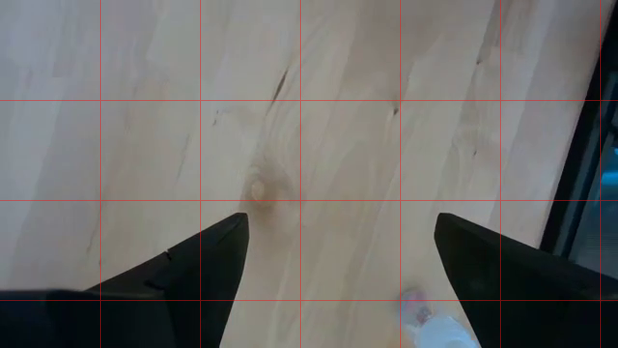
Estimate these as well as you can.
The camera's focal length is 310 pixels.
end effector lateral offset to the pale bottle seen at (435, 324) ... right 66 mm
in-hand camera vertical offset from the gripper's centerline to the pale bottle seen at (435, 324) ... down 96 mm
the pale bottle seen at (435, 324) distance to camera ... 192 mm
